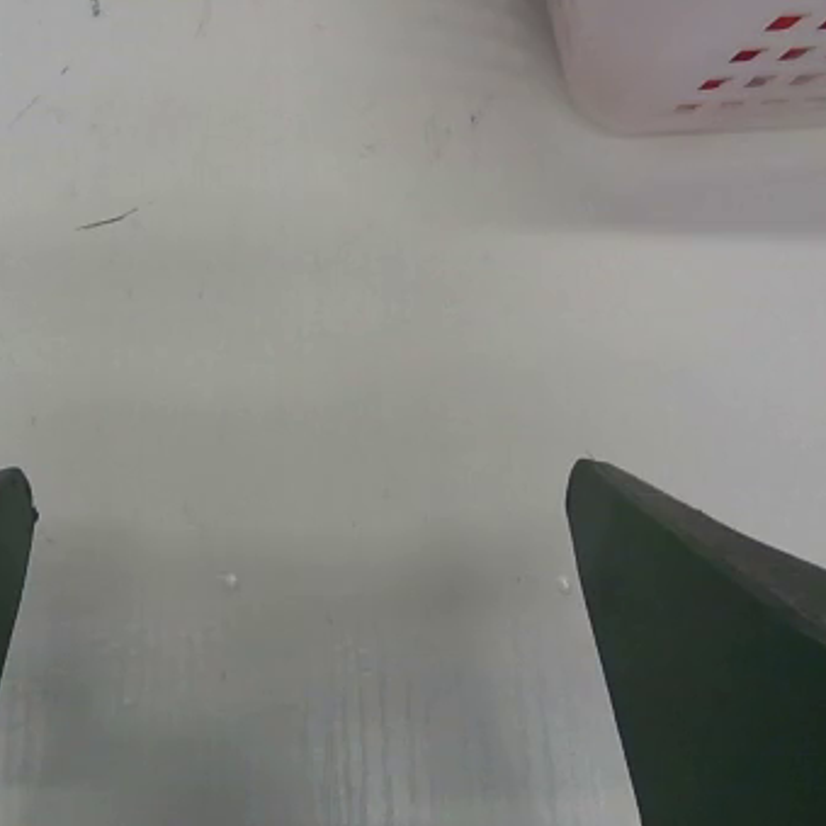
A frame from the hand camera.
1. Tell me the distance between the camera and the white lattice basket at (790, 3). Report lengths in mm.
176
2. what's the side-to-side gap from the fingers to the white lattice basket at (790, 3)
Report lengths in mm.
92 right
